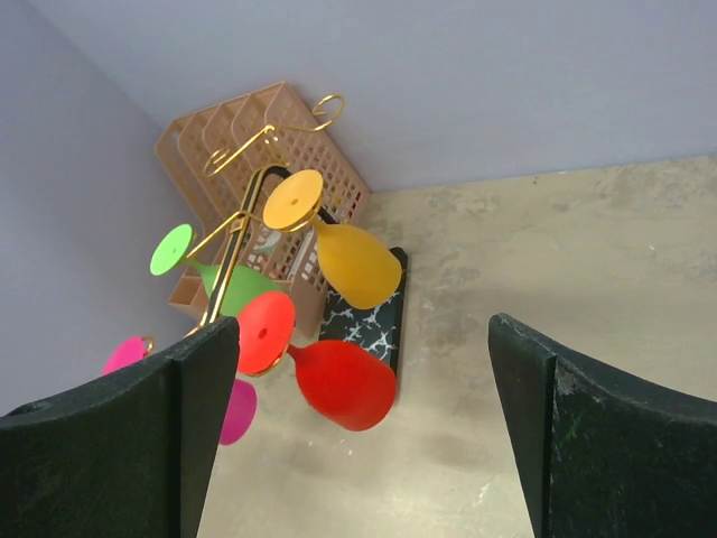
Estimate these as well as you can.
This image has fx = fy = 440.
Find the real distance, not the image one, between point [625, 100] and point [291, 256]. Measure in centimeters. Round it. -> Looks like 57 centimeters.
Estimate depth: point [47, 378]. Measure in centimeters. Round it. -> I'd estimate 76 centimeters.
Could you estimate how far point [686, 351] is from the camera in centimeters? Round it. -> Depth: 46 centimeters.
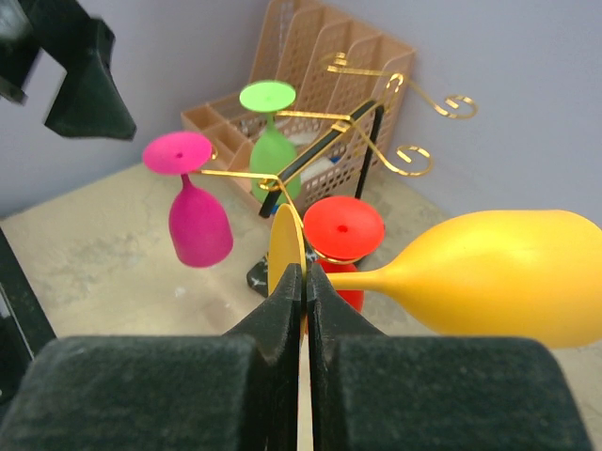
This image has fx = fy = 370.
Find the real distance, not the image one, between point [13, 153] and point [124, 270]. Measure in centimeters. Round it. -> Looks like 31 centimeters.
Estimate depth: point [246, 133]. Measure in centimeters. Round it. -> I'd estimate 84 centimeters.
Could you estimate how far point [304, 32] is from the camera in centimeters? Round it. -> Depth: 78 centimeters.
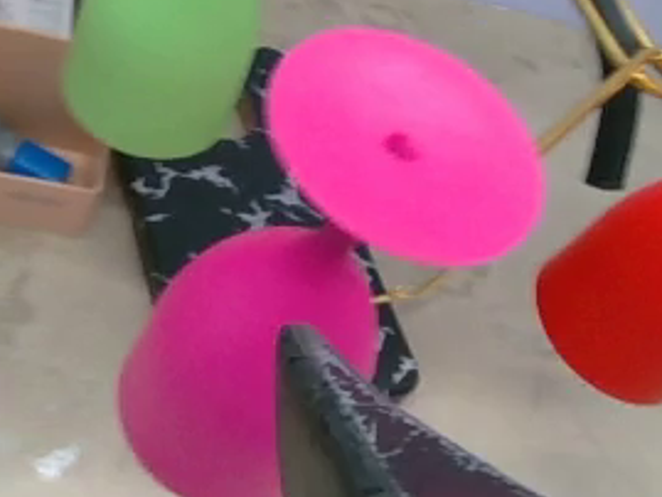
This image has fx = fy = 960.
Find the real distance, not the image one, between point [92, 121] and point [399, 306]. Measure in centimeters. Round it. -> Looks like 26 centimeters.
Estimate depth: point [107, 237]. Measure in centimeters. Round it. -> I'd estimate 54 centimeters.
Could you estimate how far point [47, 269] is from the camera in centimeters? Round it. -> Depth: 51 centimeters.
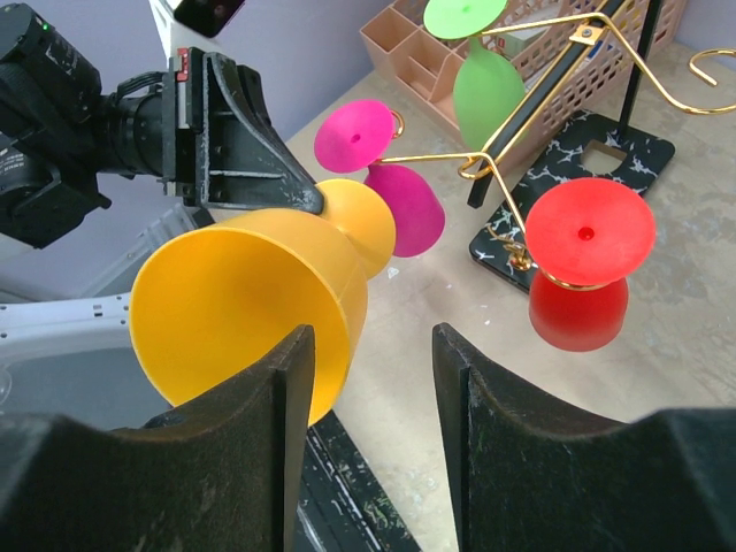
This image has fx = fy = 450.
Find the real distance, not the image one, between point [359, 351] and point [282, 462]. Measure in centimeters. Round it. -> Looks like 53 centimeters.
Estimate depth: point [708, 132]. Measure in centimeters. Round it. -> I'd estimate 58 centimeters.
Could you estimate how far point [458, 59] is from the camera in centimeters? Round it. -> Depth: 64 centimeters.
